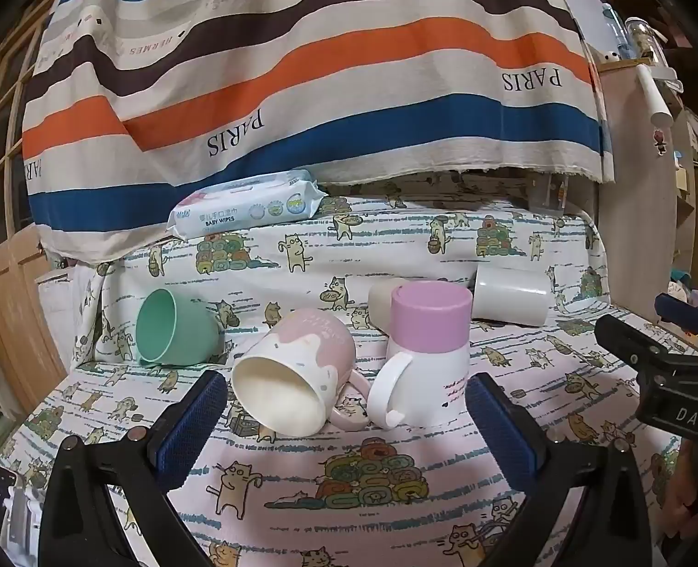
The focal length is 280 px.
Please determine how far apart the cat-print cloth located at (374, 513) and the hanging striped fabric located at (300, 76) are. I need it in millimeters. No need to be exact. 503 millimeters.
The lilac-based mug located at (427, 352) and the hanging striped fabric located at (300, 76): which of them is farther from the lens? The hanging striped fabric.
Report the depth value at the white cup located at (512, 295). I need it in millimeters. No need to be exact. 333 millimeters.
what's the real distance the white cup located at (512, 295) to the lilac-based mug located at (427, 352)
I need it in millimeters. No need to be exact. 215 millimeters.
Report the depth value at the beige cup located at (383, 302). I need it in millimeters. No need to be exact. 349 millimeters.
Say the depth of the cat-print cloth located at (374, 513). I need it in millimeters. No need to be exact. 135 millimeters.
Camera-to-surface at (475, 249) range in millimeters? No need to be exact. 389 millimeters.
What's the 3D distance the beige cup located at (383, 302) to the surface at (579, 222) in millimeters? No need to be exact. 450 millimeters.
